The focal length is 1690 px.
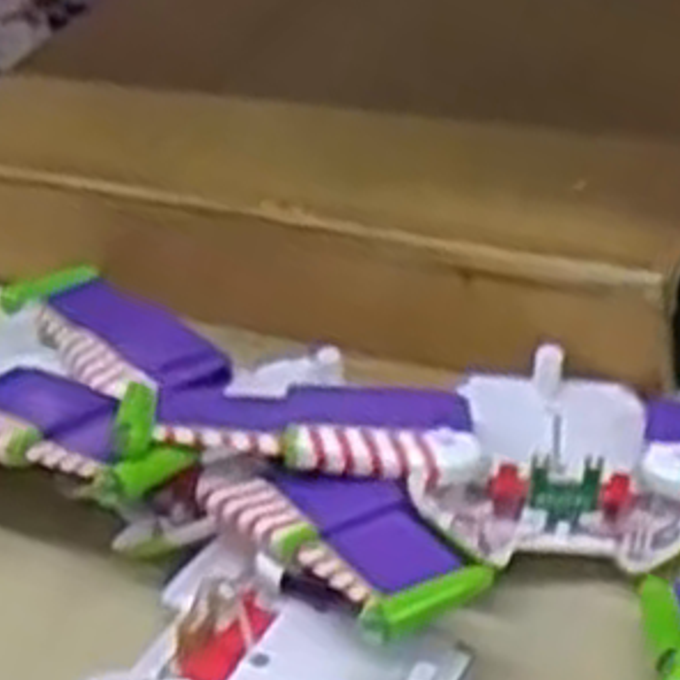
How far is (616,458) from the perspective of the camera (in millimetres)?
568

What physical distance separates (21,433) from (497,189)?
202 millimetres

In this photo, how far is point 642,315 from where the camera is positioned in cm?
61.8

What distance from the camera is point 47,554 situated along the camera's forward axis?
0.623m

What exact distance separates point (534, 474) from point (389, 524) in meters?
0.052

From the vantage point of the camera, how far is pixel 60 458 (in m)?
0.594

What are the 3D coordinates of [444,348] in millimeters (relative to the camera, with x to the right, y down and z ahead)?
(41, 3, 655)

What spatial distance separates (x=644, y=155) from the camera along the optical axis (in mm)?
657

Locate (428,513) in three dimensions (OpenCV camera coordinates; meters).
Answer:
(0.029, 0.057, 0.555)

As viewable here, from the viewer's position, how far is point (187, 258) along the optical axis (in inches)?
28.75

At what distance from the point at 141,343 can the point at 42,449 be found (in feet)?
0.327

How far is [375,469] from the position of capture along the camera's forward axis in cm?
55.7

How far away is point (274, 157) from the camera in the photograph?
0.702 meters

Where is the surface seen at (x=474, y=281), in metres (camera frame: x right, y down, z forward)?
(0.052, -0.022, 0.649)

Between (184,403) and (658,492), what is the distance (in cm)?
19.3

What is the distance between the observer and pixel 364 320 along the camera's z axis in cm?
67.0
